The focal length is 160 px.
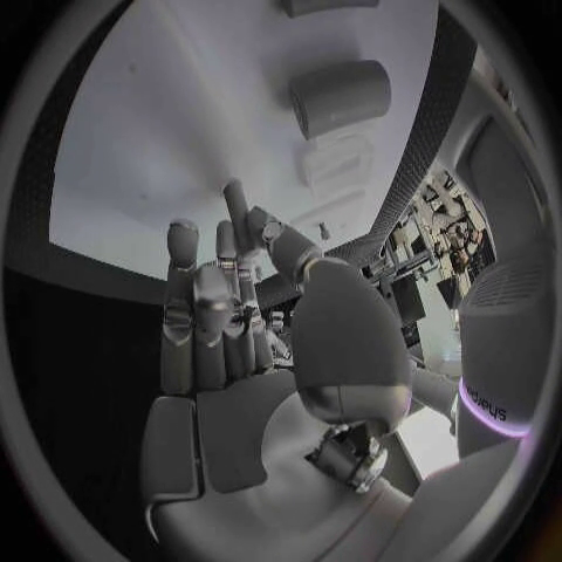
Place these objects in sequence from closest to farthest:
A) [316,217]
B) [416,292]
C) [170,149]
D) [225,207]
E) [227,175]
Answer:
[170,149], [227,175], [225,207], [316,217], [416,292]

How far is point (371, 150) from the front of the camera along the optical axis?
12.4cm

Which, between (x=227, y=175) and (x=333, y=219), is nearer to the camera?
(x=227, y=175)

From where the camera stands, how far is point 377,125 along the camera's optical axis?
0.100 m

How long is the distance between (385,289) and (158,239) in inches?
52.49

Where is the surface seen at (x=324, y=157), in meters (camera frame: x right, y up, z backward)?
(0.044, 0.091, -0.125)

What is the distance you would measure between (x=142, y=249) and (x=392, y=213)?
440 millimetres

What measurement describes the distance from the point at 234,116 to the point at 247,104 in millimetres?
10

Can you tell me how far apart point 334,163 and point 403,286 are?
139.2 cm

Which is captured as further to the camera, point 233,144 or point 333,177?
point 333,177

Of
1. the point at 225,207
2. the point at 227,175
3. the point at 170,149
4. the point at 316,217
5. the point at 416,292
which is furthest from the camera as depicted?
the point at 416,292

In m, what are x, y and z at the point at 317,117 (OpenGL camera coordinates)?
(0.023, 0.073, -0.069)

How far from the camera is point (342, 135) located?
0.106 metres

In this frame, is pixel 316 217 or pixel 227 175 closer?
pixel 227 175

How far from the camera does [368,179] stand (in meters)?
0.162

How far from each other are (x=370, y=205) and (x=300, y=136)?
173 millimetres

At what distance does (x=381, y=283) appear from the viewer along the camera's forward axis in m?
1.068

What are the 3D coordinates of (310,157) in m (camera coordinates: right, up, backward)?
(0.030, 0.088, -0.123)

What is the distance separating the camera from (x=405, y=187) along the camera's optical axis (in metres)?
0.201

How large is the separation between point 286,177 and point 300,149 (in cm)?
2.7

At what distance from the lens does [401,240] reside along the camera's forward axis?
1.111m

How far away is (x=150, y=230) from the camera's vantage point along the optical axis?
0.127m

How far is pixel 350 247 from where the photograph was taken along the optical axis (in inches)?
14.82
